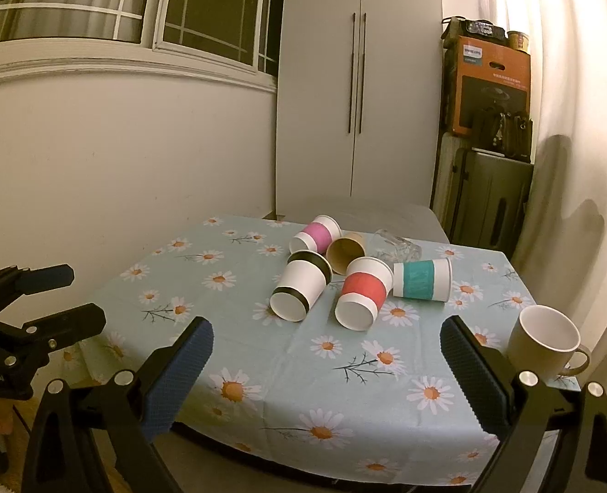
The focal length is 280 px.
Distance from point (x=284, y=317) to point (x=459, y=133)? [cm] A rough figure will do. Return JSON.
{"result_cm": 128}
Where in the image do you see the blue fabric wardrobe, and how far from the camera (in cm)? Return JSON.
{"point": null, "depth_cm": null}
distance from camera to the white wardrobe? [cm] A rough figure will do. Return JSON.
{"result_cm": 141}
